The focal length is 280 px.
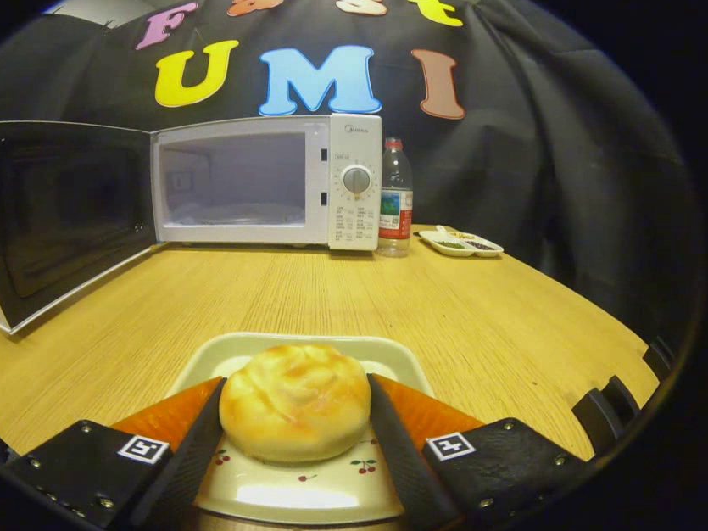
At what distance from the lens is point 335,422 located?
0.099 meters

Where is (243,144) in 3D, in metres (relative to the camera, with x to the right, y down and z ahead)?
(-0.159, -0.215, 0.363)

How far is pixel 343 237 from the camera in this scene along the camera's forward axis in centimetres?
42.3

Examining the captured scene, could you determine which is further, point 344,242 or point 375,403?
point 344,242

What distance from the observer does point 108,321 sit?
19.6 cm

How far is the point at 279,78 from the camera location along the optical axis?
23.56 inches

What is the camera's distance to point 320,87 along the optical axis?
0.619 m

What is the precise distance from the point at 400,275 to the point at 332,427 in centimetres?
28.8

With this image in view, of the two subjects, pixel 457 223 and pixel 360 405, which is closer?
pixel 360 405

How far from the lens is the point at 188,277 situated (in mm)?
324

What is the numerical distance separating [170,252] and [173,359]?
349 millimetres

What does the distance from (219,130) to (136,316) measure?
323mm

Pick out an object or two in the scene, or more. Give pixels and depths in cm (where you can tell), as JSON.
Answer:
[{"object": "small white divided dish", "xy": [460, 242], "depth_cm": 53.3}, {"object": "pale square plate", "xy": [299, 489]}, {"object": "wooden table", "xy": [256, 294], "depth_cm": 28.9}, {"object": "white microwave", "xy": [266, 181], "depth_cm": 40.6}, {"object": "clear plastic bottle", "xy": [396, 200]}, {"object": "round golden bun", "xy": [295, 401], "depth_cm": 10.1}]

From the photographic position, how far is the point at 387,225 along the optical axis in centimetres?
44.1

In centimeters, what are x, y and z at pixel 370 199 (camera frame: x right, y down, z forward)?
(2.8, -11.1, 40.3)

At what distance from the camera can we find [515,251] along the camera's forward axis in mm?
769

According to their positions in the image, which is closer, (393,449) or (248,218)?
(393,449)

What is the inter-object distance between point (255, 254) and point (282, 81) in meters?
0.606
